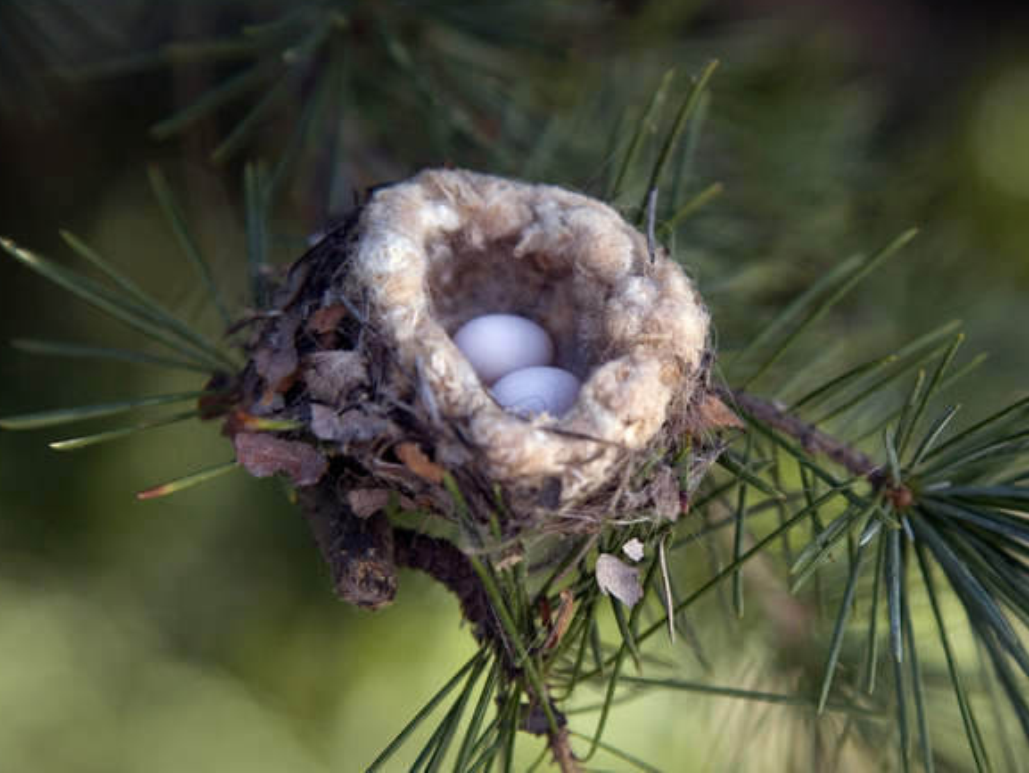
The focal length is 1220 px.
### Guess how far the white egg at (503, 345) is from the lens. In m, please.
Approximately 0.157 m

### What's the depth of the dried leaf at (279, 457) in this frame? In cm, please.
Approximately 12.8 cm

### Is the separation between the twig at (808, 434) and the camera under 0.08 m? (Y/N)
N

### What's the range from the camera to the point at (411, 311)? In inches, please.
Approximately 5.3 in

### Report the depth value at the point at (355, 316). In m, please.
Approximately 0.133 m

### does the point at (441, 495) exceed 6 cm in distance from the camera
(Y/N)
Y

